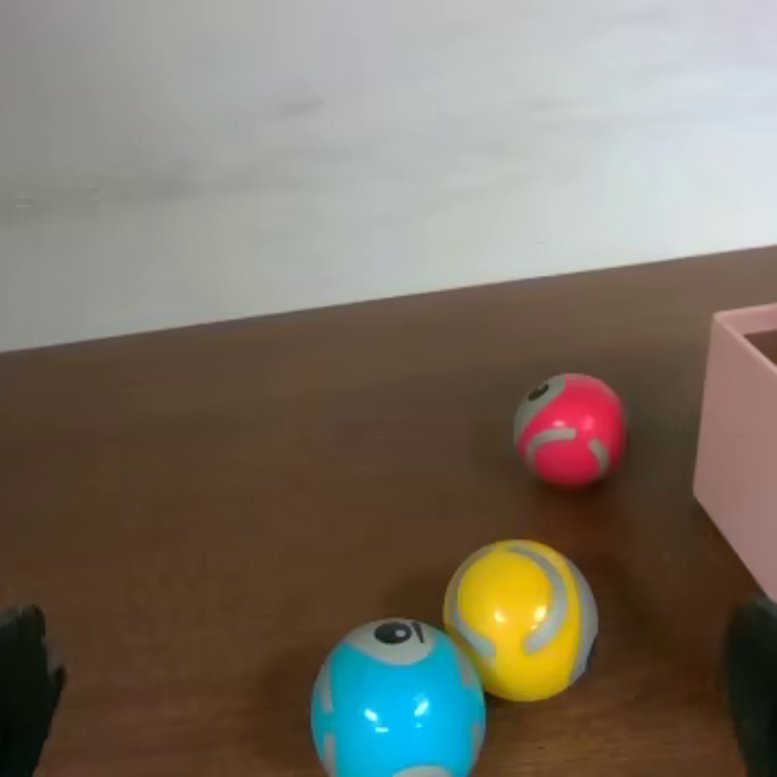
The location of the yellow ball at (519, 596): how do I move the red ball at (568, 424) there, using the camera's left/right, up/down and forward/back? Report lengths in meters. Roughly is fine. Use signs: + is right and down and forward. Answer in JSON.
=> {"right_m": -0.04, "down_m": 0.06, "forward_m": -0.10}
Based on the image, is the red ball at (568, 424) less than 0.02 m across? Answer in JSON.
=> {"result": false}
